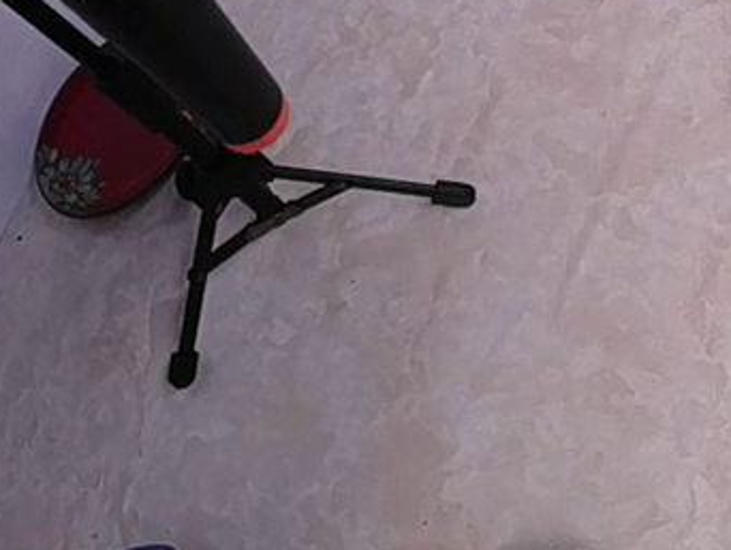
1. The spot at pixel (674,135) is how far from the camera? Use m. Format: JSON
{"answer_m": 0.357}
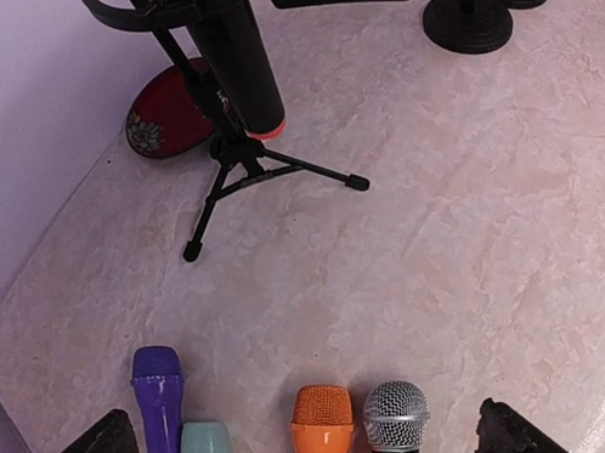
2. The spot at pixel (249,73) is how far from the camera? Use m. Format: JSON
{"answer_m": 0.241}
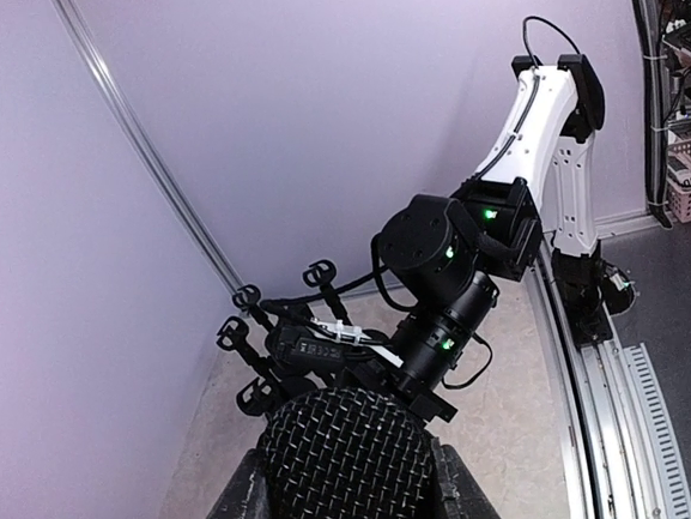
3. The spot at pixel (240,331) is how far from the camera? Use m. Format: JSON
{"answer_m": 0.630}
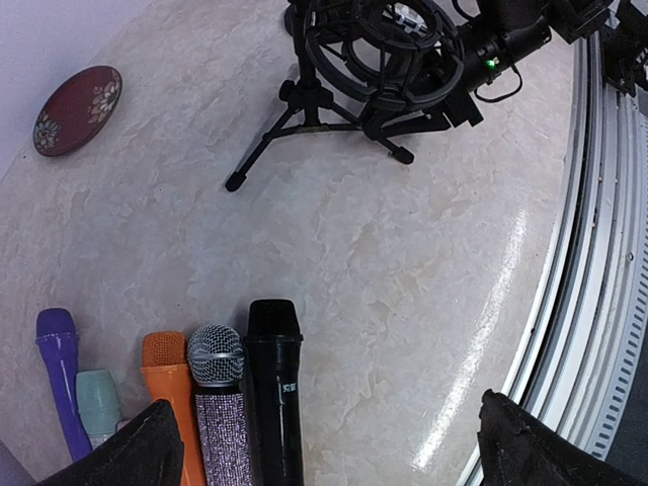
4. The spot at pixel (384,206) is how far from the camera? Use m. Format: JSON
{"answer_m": 0.350}
